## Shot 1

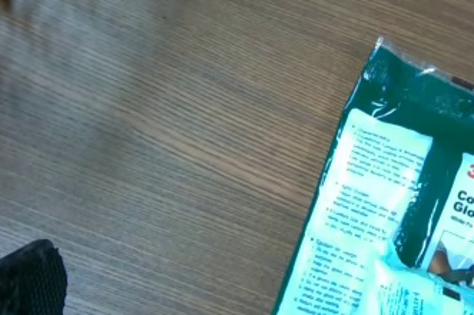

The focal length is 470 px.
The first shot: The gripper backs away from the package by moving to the left.
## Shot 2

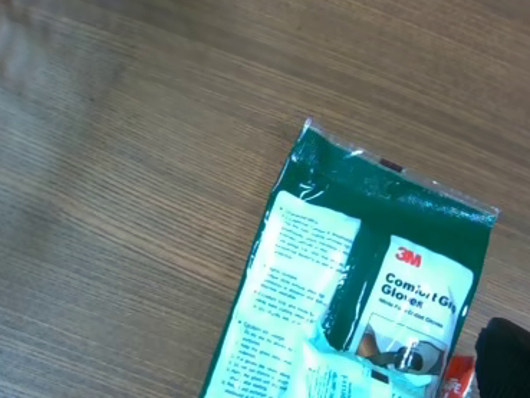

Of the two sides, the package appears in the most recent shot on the right.
